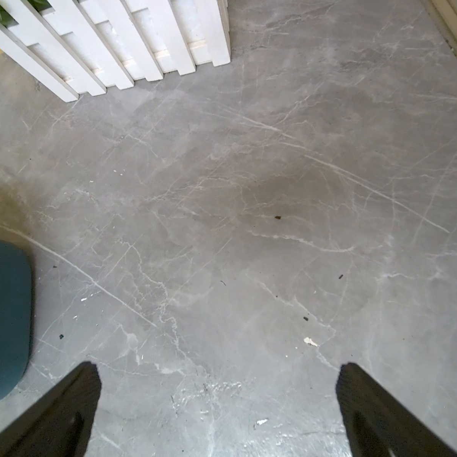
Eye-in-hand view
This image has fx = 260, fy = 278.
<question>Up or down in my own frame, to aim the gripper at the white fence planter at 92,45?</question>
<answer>up</answer>
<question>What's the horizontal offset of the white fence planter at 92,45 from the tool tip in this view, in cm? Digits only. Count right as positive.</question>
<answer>-11.6</answer>
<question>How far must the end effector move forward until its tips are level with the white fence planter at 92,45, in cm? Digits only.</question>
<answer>22.4</answer>
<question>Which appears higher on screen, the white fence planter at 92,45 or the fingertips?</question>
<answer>the white fence planter at 92,45</answer>
